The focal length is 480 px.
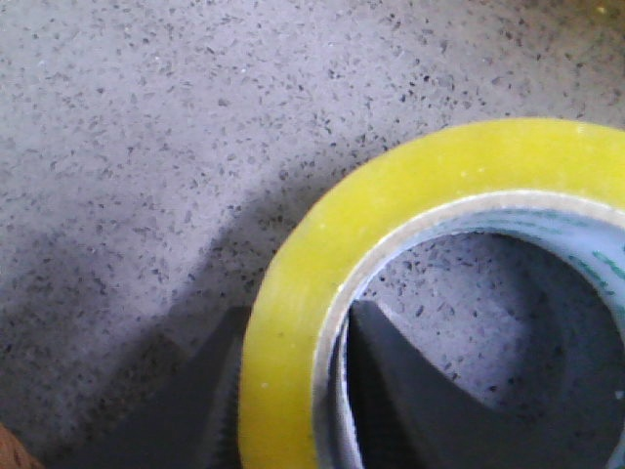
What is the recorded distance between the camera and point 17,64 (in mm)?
152

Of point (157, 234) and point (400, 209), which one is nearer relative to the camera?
point (400, 209)

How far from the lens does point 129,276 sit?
0.138m

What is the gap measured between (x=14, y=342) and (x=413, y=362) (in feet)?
0.387

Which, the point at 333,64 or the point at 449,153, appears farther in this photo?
the point at 333,64

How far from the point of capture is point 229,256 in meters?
0.135

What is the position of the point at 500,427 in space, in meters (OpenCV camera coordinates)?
(0.025, 0.028, 0.065)

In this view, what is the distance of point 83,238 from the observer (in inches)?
5.57

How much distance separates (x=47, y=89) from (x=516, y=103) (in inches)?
5.48

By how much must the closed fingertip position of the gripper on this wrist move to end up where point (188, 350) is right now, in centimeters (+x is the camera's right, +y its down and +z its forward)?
(-3.4, 0.4, 1.7)

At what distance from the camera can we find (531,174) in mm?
99

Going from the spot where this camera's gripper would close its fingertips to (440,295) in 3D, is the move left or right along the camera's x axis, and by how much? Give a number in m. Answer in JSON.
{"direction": "right", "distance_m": 0.034}

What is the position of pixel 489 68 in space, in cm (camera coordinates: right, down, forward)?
(5.0, -4.2, 13.8)

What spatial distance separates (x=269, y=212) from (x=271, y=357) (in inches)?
1.96

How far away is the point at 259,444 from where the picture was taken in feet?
0.300

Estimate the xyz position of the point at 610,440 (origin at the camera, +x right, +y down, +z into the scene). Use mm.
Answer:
(73, 55, 119)

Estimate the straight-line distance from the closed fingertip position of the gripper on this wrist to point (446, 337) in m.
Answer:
0.037

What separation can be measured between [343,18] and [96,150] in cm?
8.4

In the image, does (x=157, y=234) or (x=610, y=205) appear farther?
(x=157, y=234)

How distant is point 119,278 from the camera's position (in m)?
0.139

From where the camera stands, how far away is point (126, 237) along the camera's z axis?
0.140 metres

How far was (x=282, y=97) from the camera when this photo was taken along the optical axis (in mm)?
141

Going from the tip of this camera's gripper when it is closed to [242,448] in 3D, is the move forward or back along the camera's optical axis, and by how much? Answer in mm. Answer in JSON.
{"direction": "back", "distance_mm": 28}

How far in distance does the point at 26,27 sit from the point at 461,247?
150 millimetres

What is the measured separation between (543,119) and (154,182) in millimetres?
103
